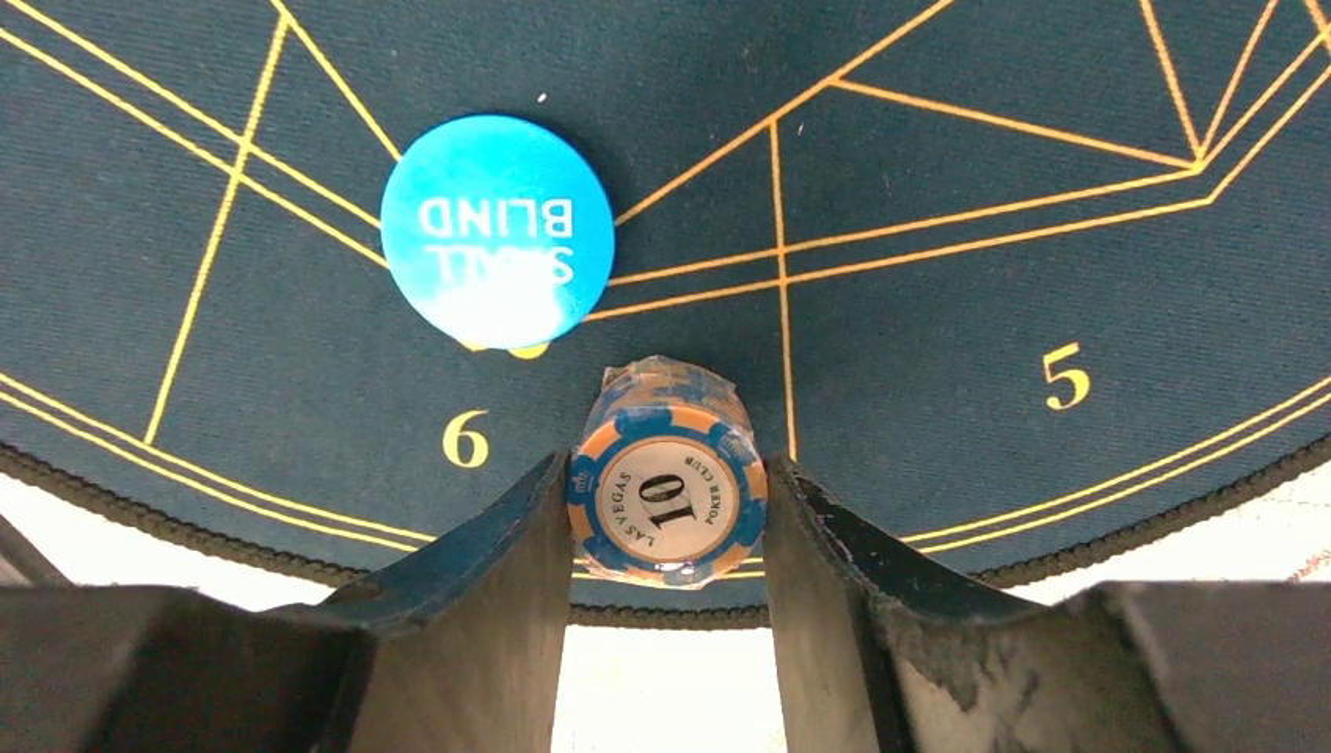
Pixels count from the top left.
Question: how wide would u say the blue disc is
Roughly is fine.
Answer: 5 centimetres

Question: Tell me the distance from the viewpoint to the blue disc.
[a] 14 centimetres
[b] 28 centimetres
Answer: [a] 14 centimetres

